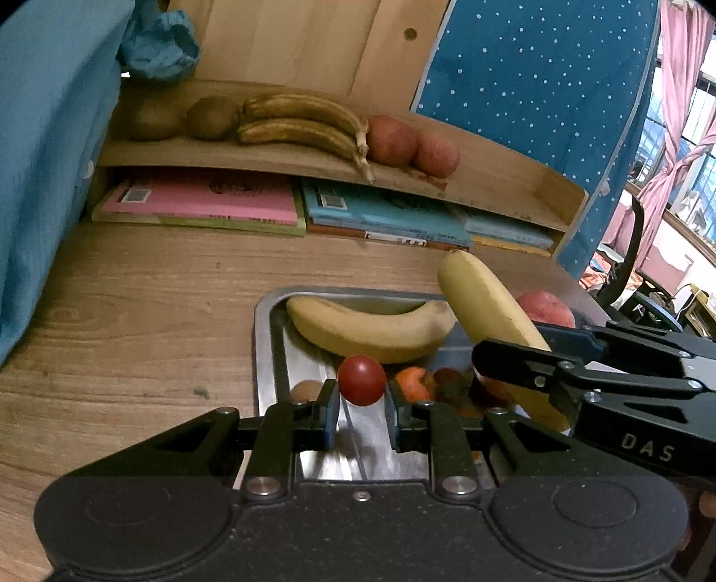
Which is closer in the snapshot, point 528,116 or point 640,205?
point 528,116

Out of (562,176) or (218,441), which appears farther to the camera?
(562,176)

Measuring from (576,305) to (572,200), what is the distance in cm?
19.4

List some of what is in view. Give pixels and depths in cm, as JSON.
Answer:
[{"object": "orange fruit", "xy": [414, 383], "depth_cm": 19.7}, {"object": "chair", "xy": [627, 269], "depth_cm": 88.2}, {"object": "small red tomato", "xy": [361, 379], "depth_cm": 15.3}, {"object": "wooden table", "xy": [134, 305], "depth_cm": 20.3}, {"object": "wooden shelf", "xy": [492, 179], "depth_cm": 49.4}, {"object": "metal tray", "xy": [264, 323], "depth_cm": 21.3}]

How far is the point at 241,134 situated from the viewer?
0.301 metres

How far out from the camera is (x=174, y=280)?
234mm

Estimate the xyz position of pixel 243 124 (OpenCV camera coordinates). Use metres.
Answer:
(-0.128, -0.201, 0.309)

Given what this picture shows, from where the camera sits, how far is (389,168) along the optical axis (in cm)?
38.1

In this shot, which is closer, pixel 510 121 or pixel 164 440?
pixel 164 440

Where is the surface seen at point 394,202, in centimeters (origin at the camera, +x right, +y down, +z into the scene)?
(4.2, -13.7, 41.6)

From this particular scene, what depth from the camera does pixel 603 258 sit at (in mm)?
1828

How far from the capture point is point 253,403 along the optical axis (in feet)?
0.593

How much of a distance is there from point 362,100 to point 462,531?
1.514 feet

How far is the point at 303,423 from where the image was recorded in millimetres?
101

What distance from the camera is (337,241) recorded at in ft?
1.135

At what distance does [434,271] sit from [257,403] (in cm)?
24.7

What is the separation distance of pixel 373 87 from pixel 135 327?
394mm

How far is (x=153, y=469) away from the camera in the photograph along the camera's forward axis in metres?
0.057
